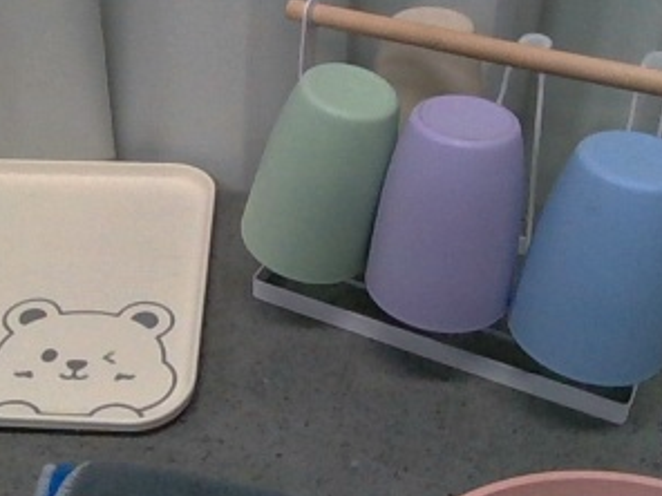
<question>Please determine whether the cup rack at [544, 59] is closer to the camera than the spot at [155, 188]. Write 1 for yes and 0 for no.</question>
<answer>1</answer>
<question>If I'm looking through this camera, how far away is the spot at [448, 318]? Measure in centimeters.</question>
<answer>Roughly 47.9 cm.</answer>
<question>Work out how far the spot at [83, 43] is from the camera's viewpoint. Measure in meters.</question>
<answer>Roughly 0.609 m.</answer>
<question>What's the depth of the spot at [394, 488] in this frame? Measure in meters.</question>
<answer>Roughly 0.457 m.</answer>
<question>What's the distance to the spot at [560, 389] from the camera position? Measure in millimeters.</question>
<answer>Roughly 507 mm.</answer>
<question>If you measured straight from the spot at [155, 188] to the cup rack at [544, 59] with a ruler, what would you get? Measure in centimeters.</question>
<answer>Roughly 31.3 cm.</answer>
